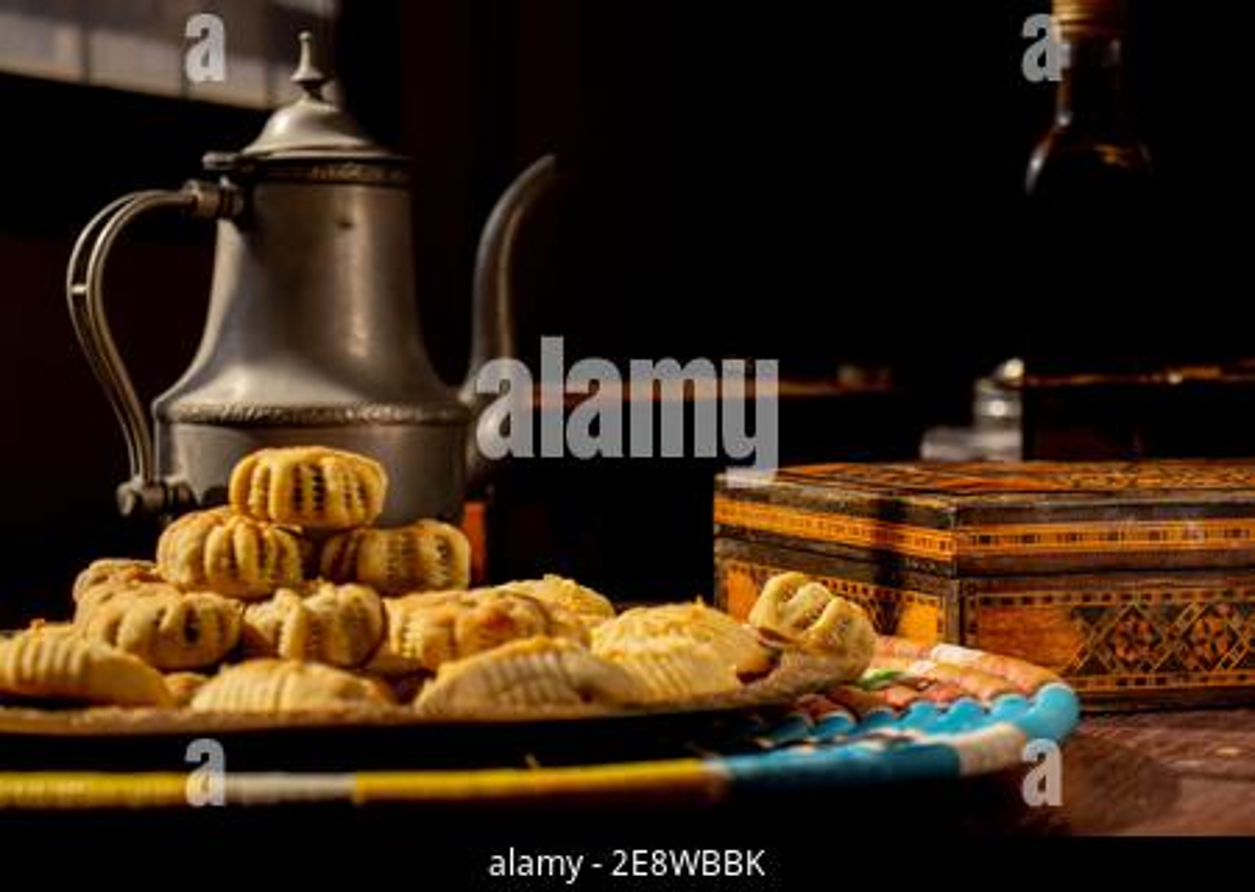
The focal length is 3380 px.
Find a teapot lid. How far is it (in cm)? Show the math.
Position in the image: (310, 126)
Endpoints: (207, 157), (400, 157)
Apparent size = 400 - 207 = 193 px
Actual size: about 8.6 cm
Depth = focal length * actual size / apparent size = 3380 * 8.6 / 193 = 150.6 cm
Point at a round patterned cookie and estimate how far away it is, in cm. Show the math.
Position in the image: (528, 681)
Endpoints: (419, 695), (631, 675)
Apparent size = sqrt((631 - 419)^2 + (695 - 675)^2) = 213 px
Actual size: about 6.9 cm
Depth = focal length * actual size / apparent size = 3380 * 6.9 / 213 = 109.5 cm
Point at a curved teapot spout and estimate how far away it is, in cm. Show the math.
Position in the image: (497, 294)
Endpoints: (469, 486), (536, 160)
Apparent size = sqrt((536 - 469)^2 + (486 - 160)^2) = 333 px
Actual size: about 16.1 cm
Depth = focal length * actual size / apparent size = 3380 * 16.1 / 333 = 163.4 cm
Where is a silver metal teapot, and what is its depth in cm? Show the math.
Position in the image: (302, 319)
Endpoints: (118, 491), (548, 157)
Apparent size = sqrt((548 - 118)^2 + (491 - 157)^2) = 544 px
Actual size: about 23.9 cm
Depth = focal length * actual size / apparent size = 3380 * 23.9 / 544 = 148.5 cm
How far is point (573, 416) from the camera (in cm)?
186.8
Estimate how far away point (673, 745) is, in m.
1.13
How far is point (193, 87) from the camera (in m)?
2.15
